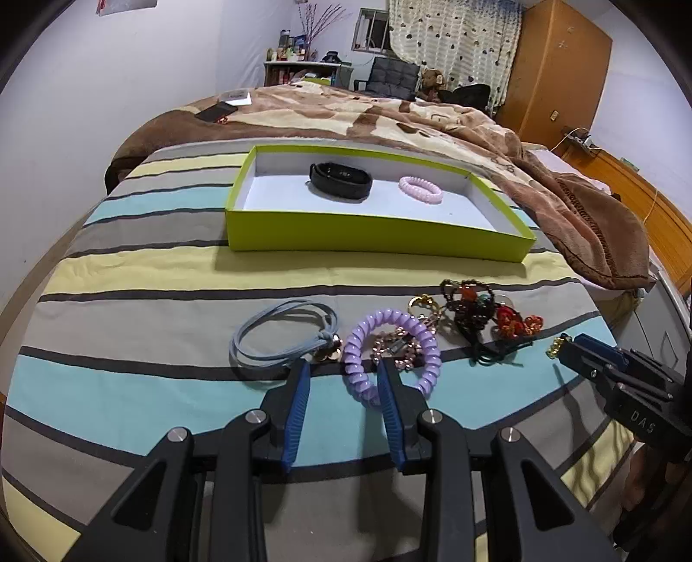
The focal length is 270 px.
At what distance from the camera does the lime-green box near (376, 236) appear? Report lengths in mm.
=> 186mm
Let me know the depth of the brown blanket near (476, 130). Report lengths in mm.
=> 942mm
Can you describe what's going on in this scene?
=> Black grippers with blue tips are reaching over a bed where several hair ties and bits of jewellery are laid out. Behind them is a shallow open box holding a black band and a pale pink coiled hair tie. Further back are a rumpled blanket, a curtained window and a wooden wardrobe.
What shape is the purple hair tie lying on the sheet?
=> It is a round ring with a coiled, bumpy outline.
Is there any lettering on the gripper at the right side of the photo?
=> Yes, the letters "DAS" are printed on it in a light colour.
